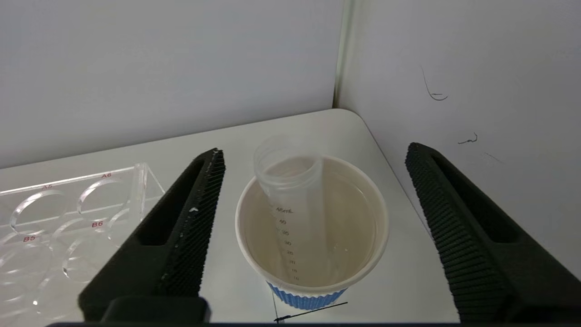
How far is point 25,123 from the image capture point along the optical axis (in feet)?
0.898

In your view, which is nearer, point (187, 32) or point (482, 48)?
point (482, 48)

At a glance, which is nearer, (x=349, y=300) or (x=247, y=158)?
(x=349, y=300)

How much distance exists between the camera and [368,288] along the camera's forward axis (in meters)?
0.215

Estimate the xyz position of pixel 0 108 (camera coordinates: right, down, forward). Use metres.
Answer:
(-0.257, -0.051, 0.258)

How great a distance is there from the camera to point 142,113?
0.299 meters

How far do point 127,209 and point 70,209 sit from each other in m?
0.040

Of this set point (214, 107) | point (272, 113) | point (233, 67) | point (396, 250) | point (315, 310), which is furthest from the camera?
point (272, 113)

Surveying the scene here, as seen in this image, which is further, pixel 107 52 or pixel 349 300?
pixel 107 52

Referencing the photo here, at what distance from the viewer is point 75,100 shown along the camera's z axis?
270 millimetres

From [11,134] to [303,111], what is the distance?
0.293 m

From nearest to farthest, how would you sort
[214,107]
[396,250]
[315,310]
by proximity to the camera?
[315,310], [396,250], [214,107]

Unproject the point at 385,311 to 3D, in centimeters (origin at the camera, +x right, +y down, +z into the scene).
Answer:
(6.4, 10.1, 20.5)

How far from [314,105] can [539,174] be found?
0.244m

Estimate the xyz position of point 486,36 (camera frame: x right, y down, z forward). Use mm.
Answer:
(98, -66, 148)

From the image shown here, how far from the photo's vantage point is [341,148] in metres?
0.300

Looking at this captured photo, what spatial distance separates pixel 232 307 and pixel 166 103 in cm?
20.4

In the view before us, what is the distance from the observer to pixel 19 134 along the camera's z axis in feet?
0.922

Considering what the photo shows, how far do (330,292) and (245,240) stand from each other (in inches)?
1.84

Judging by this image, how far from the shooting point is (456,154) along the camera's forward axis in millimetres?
188

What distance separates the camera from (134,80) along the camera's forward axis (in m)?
0.270

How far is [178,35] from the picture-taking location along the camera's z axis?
0.251 metres

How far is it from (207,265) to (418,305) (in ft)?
0.514
